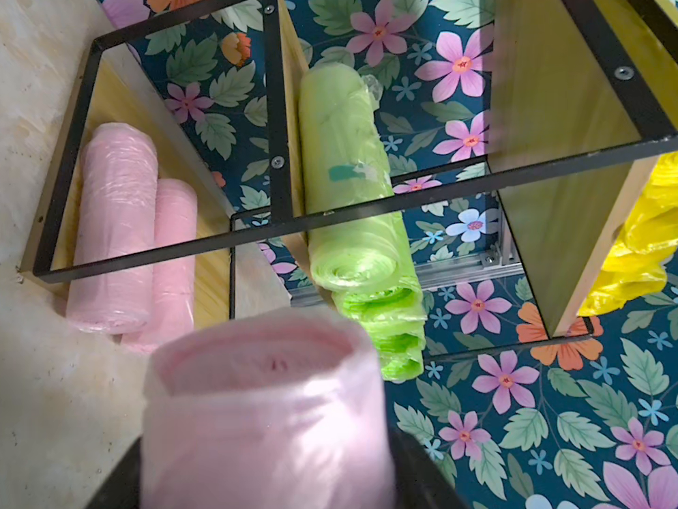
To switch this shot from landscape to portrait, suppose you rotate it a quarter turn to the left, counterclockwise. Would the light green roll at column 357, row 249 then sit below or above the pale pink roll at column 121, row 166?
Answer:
above
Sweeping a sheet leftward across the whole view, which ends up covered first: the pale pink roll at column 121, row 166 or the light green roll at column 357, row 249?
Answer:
the light green roll
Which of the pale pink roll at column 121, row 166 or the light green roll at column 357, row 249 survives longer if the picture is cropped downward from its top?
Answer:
the light green roll
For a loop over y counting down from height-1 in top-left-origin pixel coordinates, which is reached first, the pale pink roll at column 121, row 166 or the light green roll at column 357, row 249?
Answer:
the light green roll
